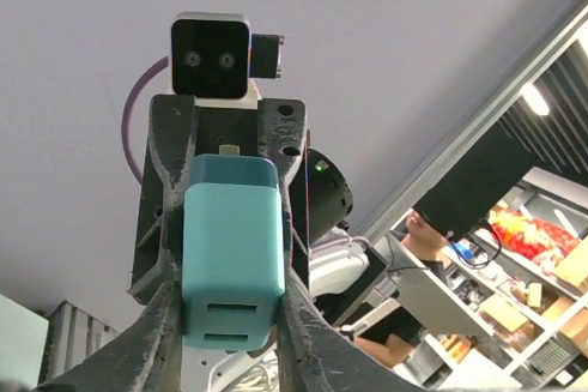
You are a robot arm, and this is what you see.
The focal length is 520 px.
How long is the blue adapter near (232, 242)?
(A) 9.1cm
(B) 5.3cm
B
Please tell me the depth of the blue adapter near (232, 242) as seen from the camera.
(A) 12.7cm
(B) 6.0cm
A
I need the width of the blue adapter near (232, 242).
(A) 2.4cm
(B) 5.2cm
A
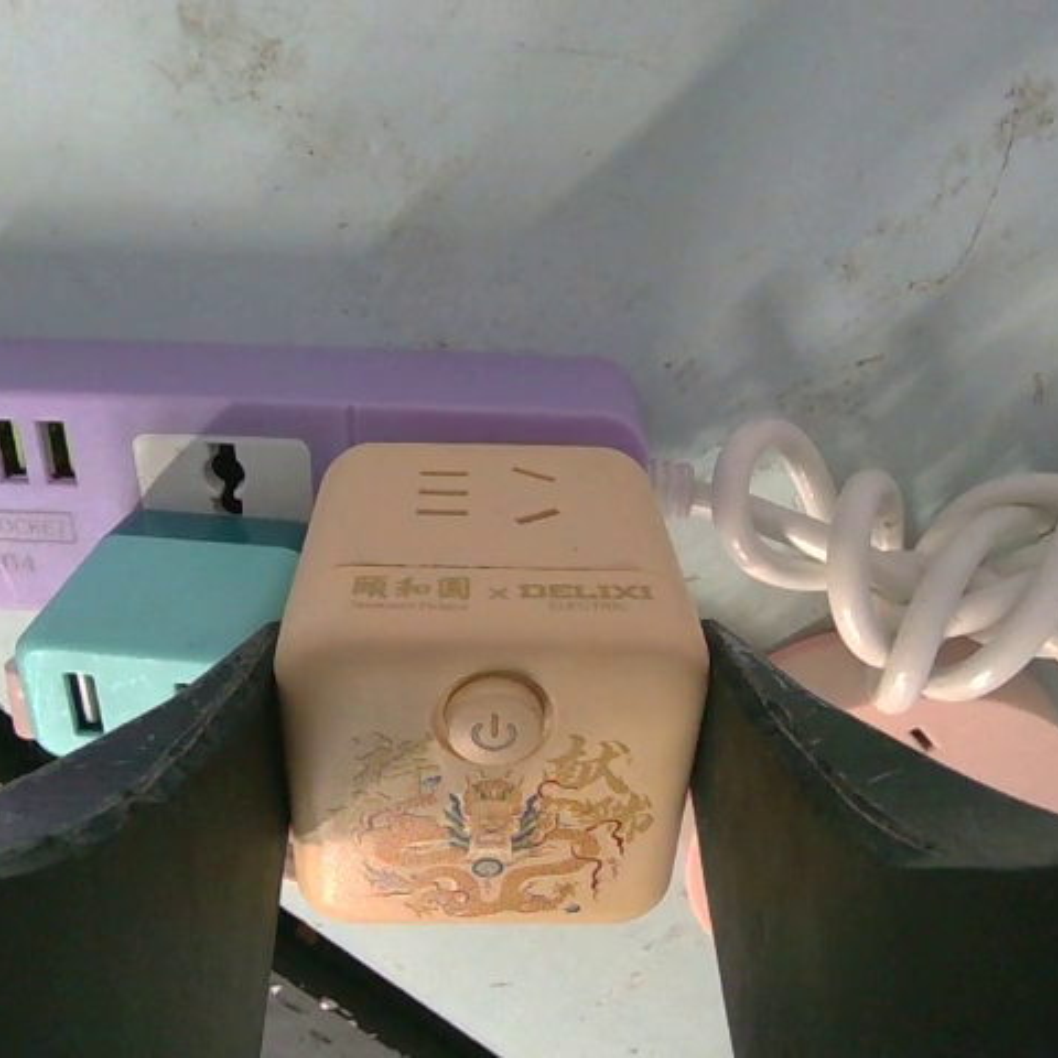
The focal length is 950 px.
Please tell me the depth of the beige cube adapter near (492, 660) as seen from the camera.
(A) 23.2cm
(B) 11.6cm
B
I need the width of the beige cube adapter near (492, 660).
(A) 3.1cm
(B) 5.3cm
B
